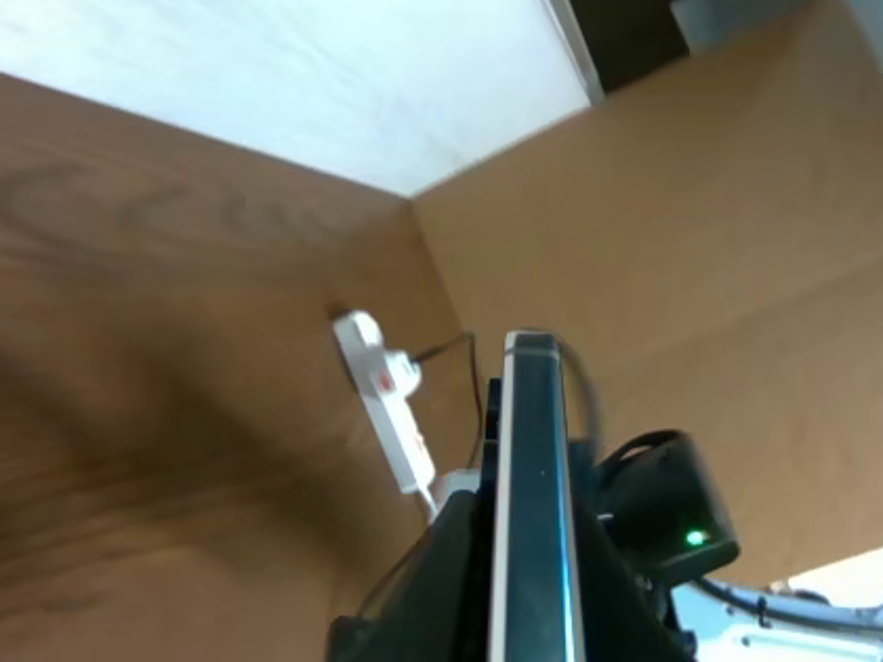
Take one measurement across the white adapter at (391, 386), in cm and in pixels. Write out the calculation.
Physical size ≈ 20.8 cm
Edge pixels: (359, 311), (432, 481)
Apparent size = √((432 - 359)² + (481 - 311)²) = 185 px
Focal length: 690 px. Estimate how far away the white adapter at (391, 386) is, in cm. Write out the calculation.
Distance from the camera = focal length × physical size / apparent size = 690 × 20.8 / 185 = 77.6 cm
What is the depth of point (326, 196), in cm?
89.1
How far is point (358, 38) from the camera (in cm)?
62.2
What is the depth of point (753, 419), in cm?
104.8
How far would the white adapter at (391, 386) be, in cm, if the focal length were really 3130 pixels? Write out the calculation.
Distance from the camera = focal length × physical size / apparent size = 3130 × 20.8 / 185 = 351.9 cm
